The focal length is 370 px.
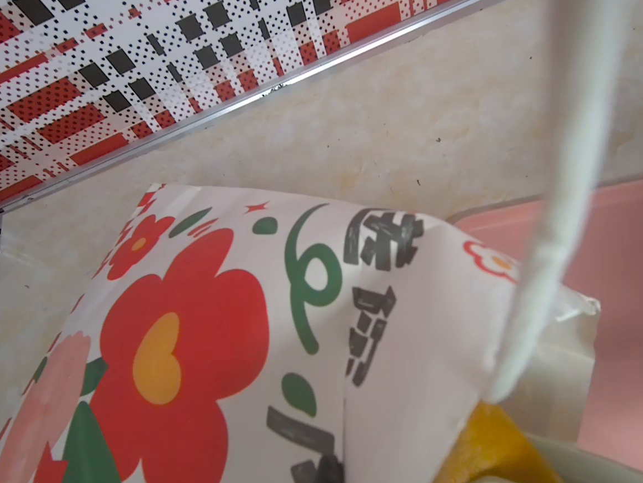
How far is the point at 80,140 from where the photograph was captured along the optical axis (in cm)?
45.9

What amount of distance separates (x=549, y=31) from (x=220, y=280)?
1.325 ft

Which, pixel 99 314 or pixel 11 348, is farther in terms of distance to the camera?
pixel 11 348

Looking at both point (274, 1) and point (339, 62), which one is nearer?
point (274, 1)

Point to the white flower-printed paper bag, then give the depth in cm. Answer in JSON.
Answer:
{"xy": [180, 366], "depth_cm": 14.1}

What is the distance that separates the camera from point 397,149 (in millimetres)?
360

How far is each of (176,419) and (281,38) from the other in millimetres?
418

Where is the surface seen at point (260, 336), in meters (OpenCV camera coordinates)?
(-0.021, 0.031, 0.130)

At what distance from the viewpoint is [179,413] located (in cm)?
13.3

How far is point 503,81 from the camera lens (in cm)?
36.5

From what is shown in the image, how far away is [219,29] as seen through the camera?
41.6 centimetres

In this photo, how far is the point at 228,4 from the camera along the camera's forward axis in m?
0.40

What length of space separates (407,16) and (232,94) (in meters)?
0.23

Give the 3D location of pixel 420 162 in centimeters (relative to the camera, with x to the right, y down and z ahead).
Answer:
(9.3, -6.8, 34.8)

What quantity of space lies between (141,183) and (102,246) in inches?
2.91

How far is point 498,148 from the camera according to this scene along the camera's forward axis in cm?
33.5

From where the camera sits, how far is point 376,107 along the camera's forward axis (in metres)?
0.39
